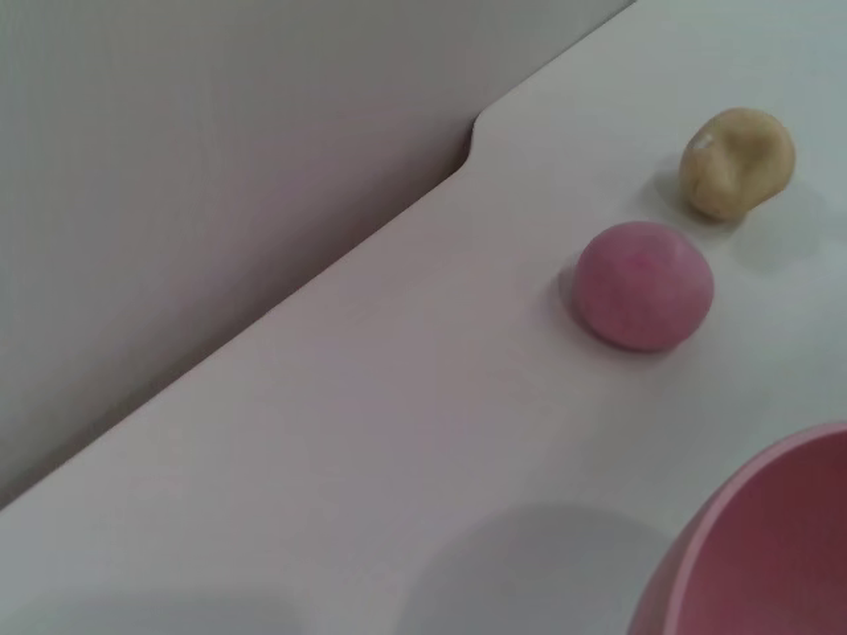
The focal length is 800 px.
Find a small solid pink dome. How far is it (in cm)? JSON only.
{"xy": [642, 281], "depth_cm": 37.1}
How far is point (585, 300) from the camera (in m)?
0.390
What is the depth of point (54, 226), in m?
0.290
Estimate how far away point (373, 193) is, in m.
0.455
